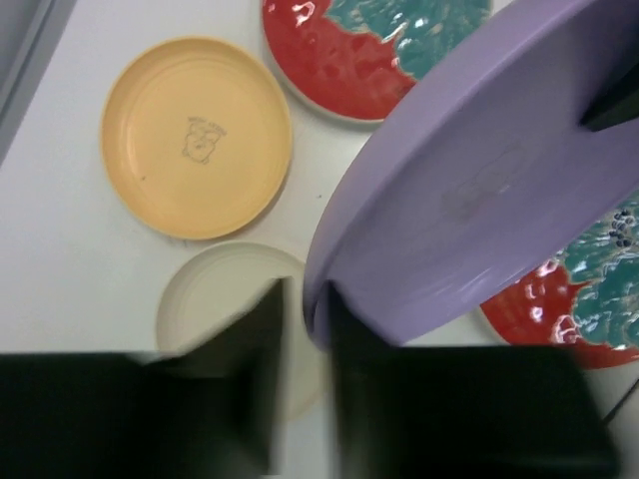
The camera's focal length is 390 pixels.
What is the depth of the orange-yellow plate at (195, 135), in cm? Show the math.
Real size ≈ 19.9 cm
Edges: (196, 37), (196, 239)
Apparent size = 239 − 37 = 202 px
Distance = focal length × real size / apparent size = 390 × 19.9 / 202 = 38.4 cm
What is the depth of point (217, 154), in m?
0.40
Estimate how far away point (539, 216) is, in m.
0.21
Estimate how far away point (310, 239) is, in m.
0.40
